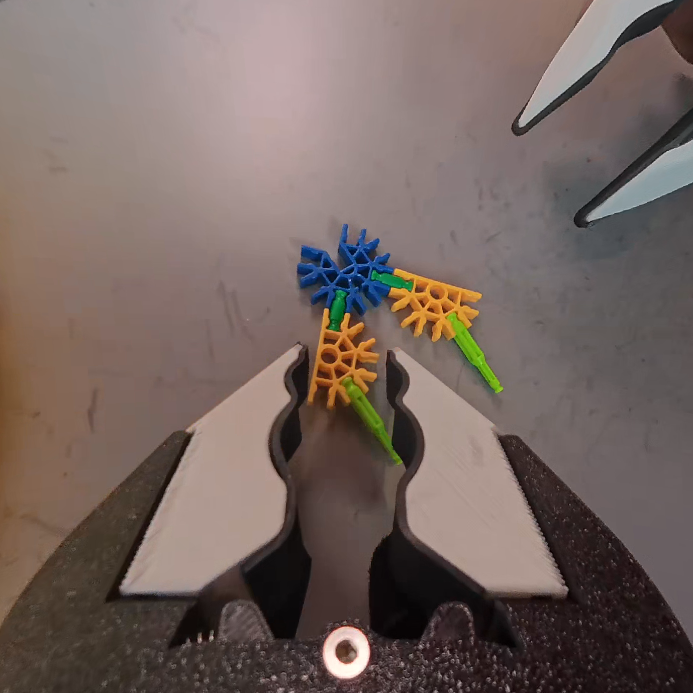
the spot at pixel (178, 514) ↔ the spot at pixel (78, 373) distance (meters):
0.09
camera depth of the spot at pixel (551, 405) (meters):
0.17
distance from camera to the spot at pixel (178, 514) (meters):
0.07
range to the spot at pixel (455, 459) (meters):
0.08
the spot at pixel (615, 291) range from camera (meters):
0.19
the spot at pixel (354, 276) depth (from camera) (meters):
0.16
